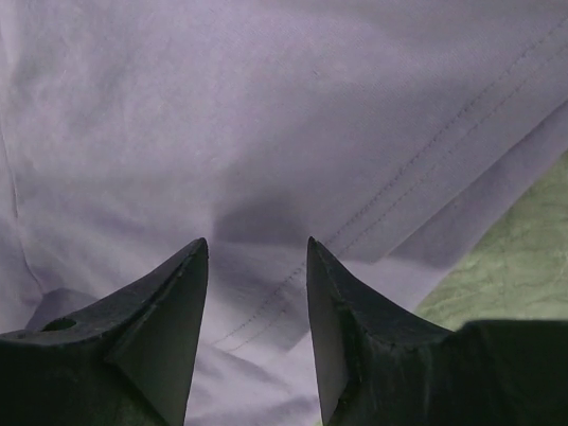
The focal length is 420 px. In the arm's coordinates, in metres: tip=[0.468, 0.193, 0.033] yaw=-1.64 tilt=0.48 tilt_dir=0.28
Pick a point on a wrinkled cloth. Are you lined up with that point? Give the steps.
Wrinkled cloth: at (136, 103)
Going straight down, the gripper lands at: (262, 233)
Offset right in the picture ≈ -0.043 m
Offset up in the picture ≈ 0.049 m
Picture right, in the arm's axes = (cos(yaw), sin(yaw)) = (cos(-1.64), sin(-1.64)) = (-0.069, -0.998)
Picture up, in the arm's axes = (-sin(yaw), cos(yaw)) = (0.998, -0.069)
Move = offset right × picture right + offset up × picture up = -0.043 × (-0.069, -0.998) + 0.049 × (0.998, -0.069) = (0.052, 0.040) m
Goal = tip + move = (0.468, 0.193) + (0.052, 0.040) = (0.520, 0.233) m
Length of the move = √(0.052² + 0.040²) = 0.066 m
Lined up (within 0.02 m)? 0.066 ≥ 0.02, so no
